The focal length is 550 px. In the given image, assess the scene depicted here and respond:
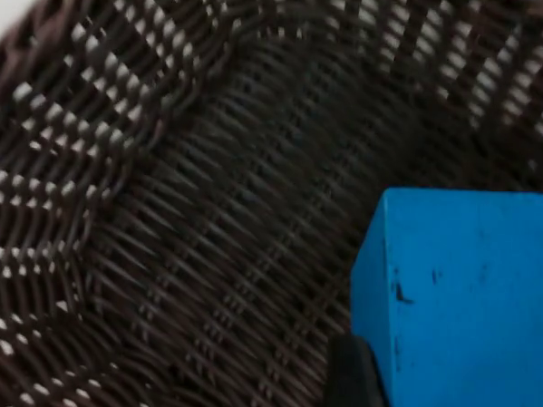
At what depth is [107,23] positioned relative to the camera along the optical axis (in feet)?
0.542

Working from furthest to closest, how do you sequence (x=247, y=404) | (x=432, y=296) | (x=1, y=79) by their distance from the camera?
(x=247, y=404) > (x=1, y=79) > (x=432, y=296)

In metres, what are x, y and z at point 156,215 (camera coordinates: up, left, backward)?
(-0.004, 0.040, -0.191)

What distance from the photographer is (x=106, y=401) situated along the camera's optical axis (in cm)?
15.5

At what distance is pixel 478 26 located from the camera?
0.166m

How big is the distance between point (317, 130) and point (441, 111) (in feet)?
0.141

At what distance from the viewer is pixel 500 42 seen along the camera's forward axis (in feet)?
0.540

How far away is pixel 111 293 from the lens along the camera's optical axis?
0.186m

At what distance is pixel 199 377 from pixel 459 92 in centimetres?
12.6

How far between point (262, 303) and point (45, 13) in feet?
0.352

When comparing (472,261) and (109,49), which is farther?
(109,49)

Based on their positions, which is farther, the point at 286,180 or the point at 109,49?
the point at 286,180

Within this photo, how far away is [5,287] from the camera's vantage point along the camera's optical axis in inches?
6.59

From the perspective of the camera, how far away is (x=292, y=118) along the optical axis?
19.7 cm

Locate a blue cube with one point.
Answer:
(472, 297)

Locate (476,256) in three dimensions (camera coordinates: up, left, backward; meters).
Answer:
(-0.009, -0.035, -0.093)

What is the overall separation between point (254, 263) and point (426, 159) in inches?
2.73

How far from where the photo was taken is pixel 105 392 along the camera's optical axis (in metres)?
0.158
